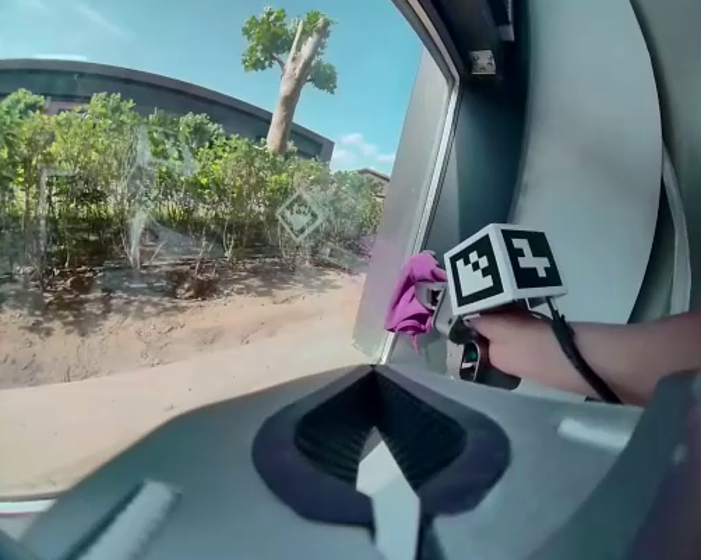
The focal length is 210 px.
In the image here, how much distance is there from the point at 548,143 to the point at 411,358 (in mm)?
472

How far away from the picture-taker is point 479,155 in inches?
10.53

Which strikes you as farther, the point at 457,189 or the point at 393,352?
the point at 393,352

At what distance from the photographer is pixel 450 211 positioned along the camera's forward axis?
0.307m

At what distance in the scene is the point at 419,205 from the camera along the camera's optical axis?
0.337 meters

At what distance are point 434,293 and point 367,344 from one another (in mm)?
328

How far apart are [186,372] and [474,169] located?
68.5 cm

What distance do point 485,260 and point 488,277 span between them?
1.4 cm

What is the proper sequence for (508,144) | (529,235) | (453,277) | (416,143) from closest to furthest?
(529,235)
(453,277)
(508,144)
(416,143)

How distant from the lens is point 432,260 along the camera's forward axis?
28.1cm

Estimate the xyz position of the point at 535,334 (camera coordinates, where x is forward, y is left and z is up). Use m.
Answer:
(0.128, -0.142, -0.046)

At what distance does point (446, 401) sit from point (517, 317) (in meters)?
0.127

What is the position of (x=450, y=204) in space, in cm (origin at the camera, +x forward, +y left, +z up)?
(30.6, -16.2, 12.2)

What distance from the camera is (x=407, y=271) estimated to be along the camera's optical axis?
1.035 feet

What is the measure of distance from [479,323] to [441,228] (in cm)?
19.9

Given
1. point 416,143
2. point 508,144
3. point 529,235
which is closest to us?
point 529,235

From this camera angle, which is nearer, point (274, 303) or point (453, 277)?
point (453, 277)

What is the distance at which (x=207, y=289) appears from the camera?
0.912 meters

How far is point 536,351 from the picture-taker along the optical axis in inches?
4.97

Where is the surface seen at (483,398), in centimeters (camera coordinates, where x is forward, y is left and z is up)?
(6.5, -4.8, -4.5)

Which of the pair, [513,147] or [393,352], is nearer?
[513,147]

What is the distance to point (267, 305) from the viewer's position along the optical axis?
910mm

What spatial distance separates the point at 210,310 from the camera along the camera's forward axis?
76.0cm
